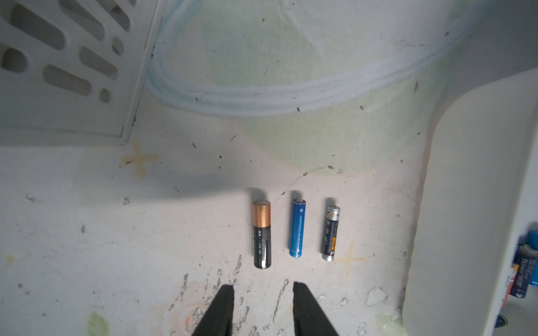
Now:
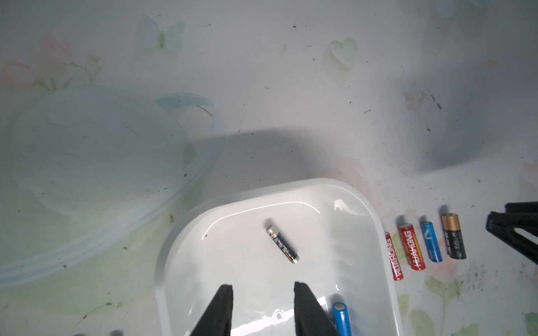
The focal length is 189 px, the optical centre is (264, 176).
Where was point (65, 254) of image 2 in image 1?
[301, 94]
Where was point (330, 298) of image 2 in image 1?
[523, 222]
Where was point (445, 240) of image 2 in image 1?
out of view
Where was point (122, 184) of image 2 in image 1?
[379, 23]
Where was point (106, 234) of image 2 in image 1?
[347, 83]
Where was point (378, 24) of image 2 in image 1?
out of view
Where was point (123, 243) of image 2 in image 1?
[362, 101]
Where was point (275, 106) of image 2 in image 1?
out of view
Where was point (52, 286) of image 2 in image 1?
[281, 130]
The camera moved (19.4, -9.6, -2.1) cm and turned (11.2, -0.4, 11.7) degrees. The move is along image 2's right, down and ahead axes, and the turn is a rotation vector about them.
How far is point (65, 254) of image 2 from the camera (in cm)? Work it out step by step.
Same point in image 1: (301, 94)
Lens distortion: small, but non-square pixels can throw off triangulation
Estimated depth ≈ 16.6 cm
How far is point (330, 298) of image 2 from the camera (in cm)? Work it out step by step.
Same point in image 1: (523, 222)
Lens distortion: small, but non-square pixels can throw off triangulation
Estimated depth ≈ 19.8 cm
